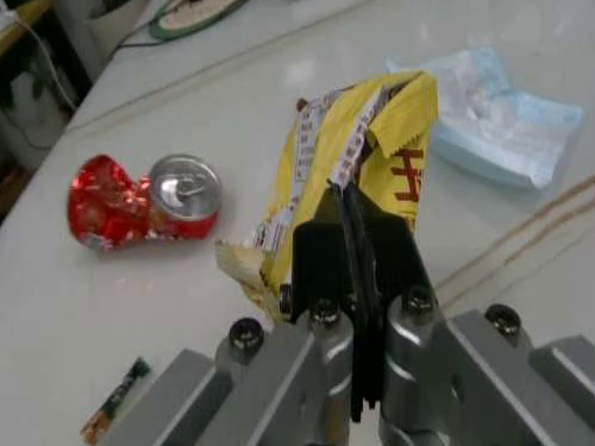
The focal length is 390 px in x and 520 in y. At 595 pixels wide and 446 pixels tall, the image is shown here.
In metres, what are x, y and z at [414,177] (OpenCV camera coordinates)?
(0.046, -0.013, 0.148)

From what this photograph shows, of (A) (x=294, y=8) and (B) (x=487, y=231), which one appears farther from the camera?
(A) (x=294, y=8)

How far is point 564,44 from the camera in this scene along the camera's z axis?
28.9cm

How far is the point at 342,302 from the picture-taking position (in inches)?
3.83

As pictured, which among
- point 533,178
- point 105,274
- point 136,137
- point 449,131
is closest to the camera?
point 533,178

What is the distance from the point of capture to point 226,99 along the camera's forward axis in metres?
0.407

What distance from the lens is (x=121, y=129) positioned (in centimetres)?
44.7

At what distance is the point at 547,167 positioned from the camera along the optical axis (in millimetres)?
222

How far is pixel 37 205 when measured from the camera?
0.406 meters

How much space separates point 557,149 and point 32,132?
2.711 meters

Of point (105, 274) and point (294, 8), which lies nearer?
point (105, 274)

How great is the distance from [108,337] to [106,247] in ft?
0.219

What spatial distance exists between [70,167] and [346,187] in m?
0.405

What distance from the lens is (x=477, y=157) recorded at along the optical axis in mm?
238

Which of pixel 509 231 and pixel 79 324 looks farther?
pixel 79 324

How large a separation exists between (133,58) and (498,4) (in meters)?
0.497

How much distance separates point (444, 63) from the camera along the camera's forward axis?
31.9 centimetres

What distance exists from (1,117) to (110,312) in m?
2.529

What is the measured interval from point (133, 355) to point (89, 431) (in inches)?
1.65

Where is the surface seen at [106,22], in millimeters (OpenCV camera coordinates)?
(-1003, -794, 1988)

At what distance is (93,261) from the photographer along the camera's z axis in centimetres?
32.0

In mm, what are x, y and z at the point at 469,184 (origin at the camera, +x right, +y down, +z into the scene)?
(109, -18, 241)

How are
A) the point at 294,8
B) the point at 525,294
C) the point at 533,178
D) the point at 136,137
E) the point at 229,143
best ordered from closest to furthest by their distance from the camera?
the point at 525,294
the point at 533,178
the point at 229,143
the point at 136,137
the point at 294,8
